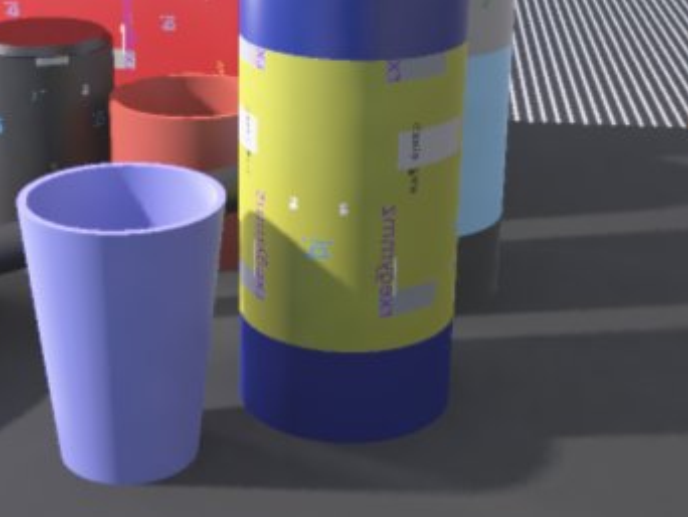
Euclidean distance the cup at pixel <125, 310> to the point at <214, 174> - 17.1 centimetres
distance camera to the cup at pixel <125, 310> - 49.4 centimetres
depth excess of the point at <39, 1> over the point at <357, 119> - 31.1 centimetres
the point at <7, 377> range from camera - 60.5 centimetres
3D distance between the point at <83, 451> and the point at <7, 377> - 9.4 centimetres
camera range to the point at <194, 385> - 52.7 centimetres
measured depth of the point at <266, 411> - 57.1 centimetres
